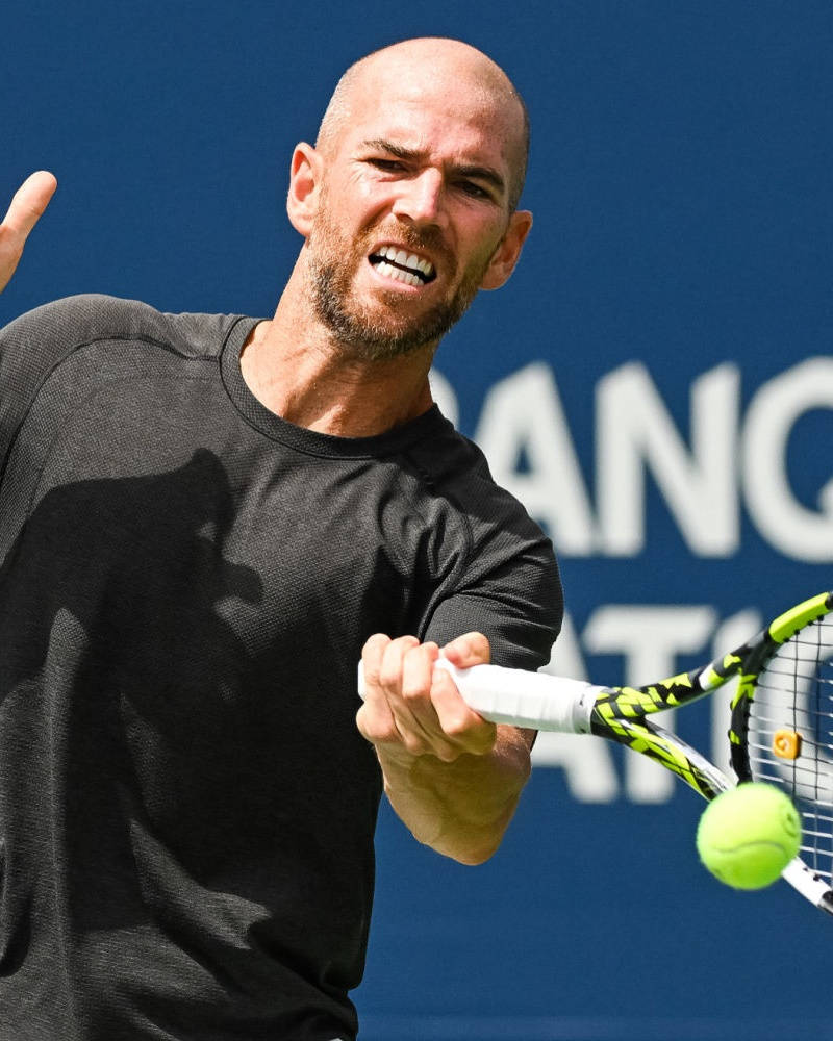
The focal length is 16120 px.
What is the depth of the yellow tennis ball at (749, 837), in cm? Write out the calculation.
Opposite edges: (749, 783), (749, 891)
Actual size ≈ 7.2 cm
Apparent size = 891 − 783 = 108 px
Depth = focal length × actual size / apparent size = 16120 × 7.2 / 108 = 1074.7 cm
